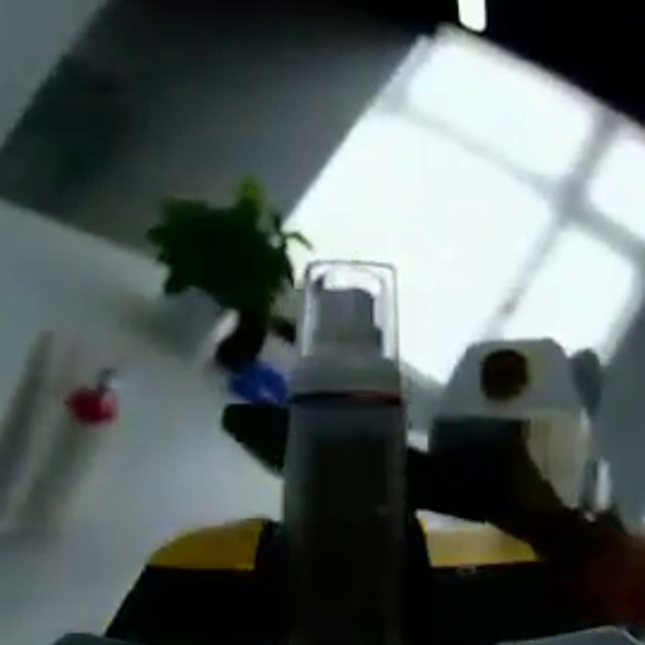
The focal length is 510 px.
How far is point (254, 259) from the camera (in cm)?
108.5
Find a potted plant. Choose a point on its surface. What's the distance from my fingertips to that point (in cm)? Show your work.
Where the fingertips would meet: pixel (313, 499), depth ≈ 12.4 cm
Potted plant: pixel (223, 252), depth ≈ 105.7 cm
Forward = object depth − fingertip depth = 105.7 − 12.4 = 93.3 cm
Right of the fingertips ≈ -21.0 cm
Down from the fingertips ≈ -16.0 cm
Total distance = √(forward² + right² + down²) = √(93.3² + (-21.0)² + (-16.0)²) = 97.0 cm
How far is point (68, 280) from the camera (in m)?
0.934
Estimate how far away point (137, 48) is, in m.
2.896
